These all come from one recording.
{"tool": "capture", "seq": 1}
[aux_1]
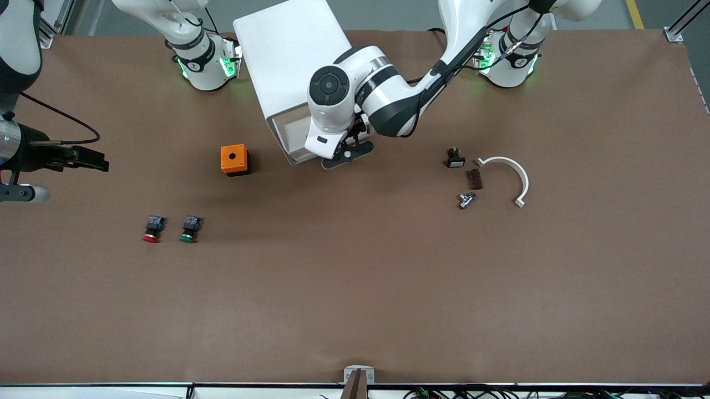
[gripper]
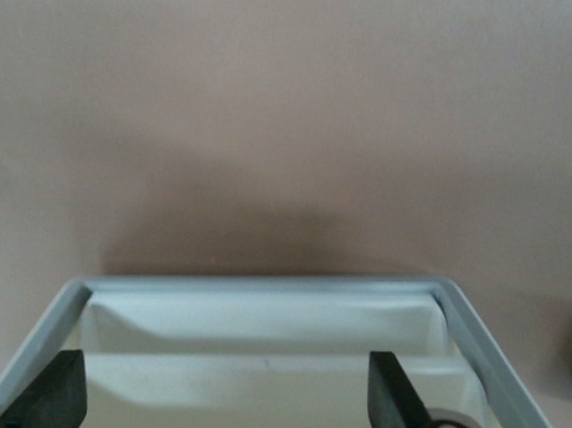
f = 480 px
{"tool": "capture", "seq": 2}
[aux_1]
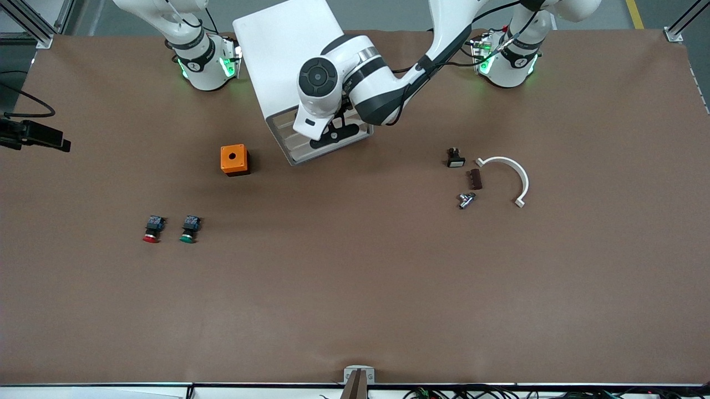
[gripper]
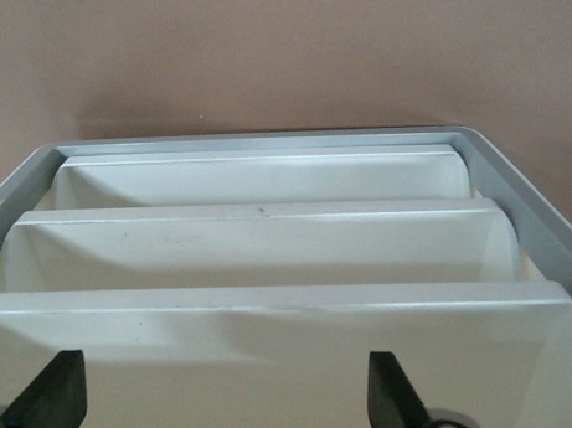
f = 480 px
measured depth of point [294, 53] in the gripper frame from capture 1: 29.8 centimeters
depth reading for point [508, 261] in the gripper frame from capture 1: 35.9 centimeters
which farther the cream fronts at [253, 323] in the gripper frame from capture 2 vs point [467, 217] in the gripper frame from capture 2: point [467, 217] in the gripper frame from capture 2
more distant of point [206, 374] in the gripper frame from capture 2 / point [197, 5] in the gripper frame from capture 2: point [197, 5] in the gripper frame from capture 2
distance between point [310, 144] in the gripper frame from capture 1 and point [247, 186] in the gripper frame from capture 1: 5.3 centimeters
